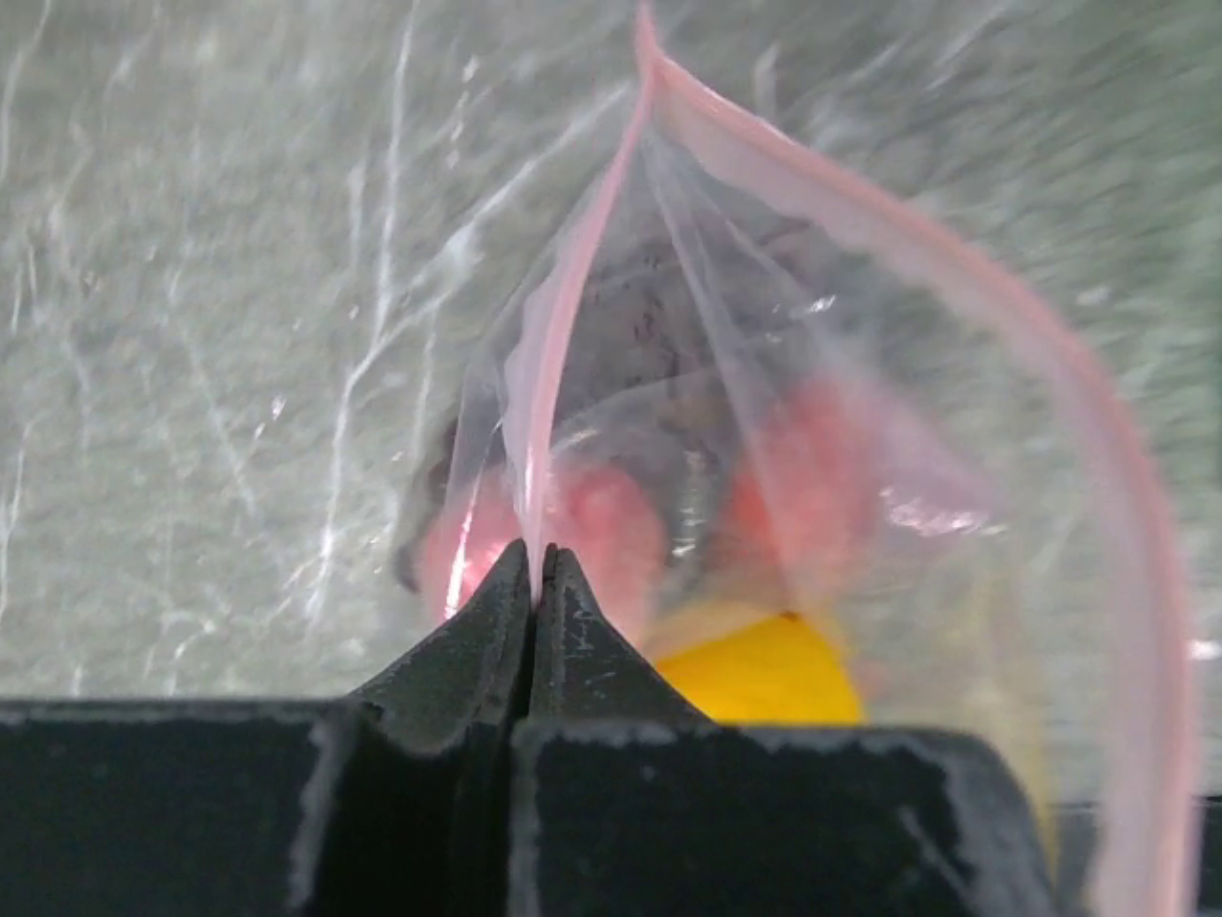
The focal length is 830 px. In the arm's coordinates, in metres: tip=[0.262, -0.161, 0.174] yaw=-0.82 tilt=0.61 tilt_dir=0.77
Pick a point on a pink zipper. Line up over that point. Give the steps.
Pink zipper: pixel (583, 249)
Where the gripper would land: (571, 386)
Error right in the picture ≈ 0.004 m
Error up in the picture ≈ 0.051 m
Picture right, in the arm's axes = (cos(yaw), sin(yaw)) = (cos(-0.82), sin(-0.82)) = (0.682, -0.731)
Picture up, in the arm's axes = (-sin(yaw), cos(yaw)) = (0.731, 0.682)
Move = error right × picture right + error up × picture up = 0.004 × (0.682, -0.731) + 0.051 × (0.731, 0.682) = (0.040, 0.032) m
New position = tip + move = (0.262, -0.161) + (0.040, 0.032) = (0.302, -0.129) m
Length of the move = √(0.040² + 0.032²) = 0.051 m
Lined up before moving (within 0.02 m)? 0.051 ≥ 0.02, so no
